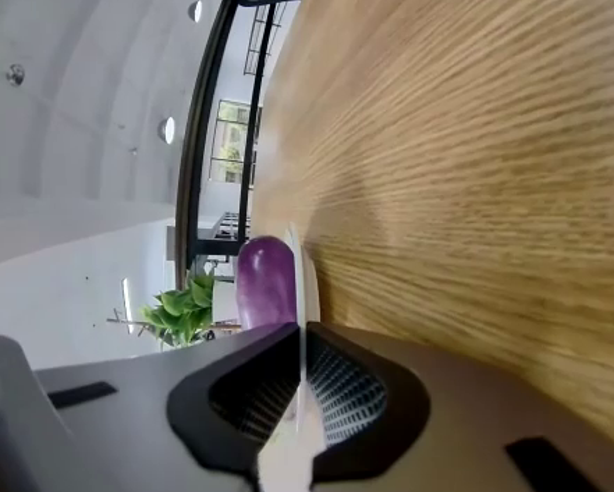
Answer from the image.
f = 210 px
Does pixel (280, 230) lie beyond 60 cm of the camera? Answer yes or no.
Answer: No.
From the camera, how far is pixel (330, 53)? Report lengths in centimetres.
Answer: 13.3 cm or so.
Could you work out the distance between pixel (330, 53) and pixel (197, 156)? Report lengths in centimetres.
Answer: Roughly 63.8 cm.
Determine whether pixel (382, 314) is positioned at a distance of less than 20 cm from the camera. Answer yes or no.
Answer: Yes.
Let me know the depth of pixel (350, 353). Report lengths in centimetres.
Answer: Looks like 7.8 cm.
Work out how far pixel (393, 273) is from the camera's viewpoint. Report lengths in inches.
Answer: Its depth is about 3.2 in.
